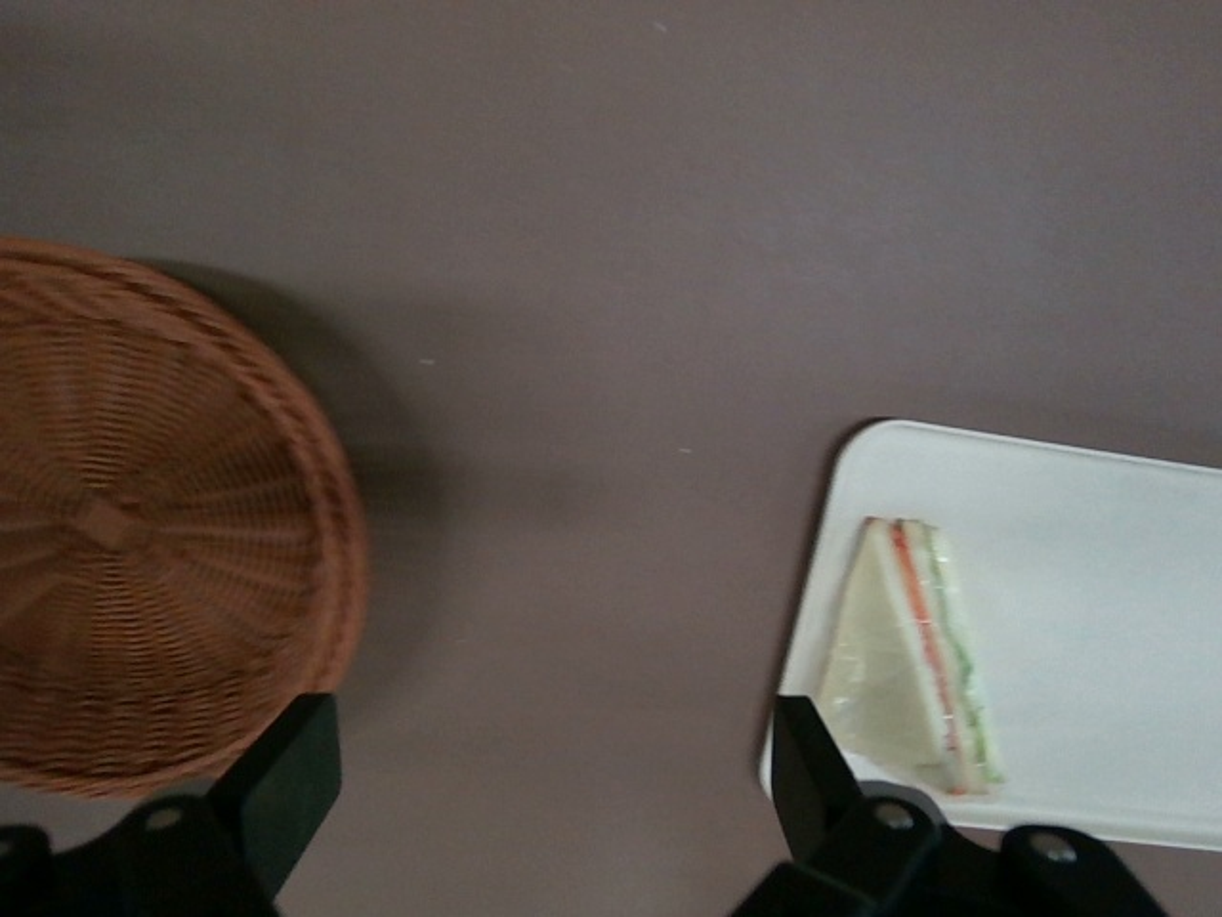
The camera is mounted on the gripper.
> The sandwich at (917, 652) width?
Around 3.6 inches.
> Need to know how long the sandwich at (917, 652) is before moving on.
Around 5.3 inches.
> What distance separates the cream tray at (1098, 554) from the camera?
Around 17.9 inches.
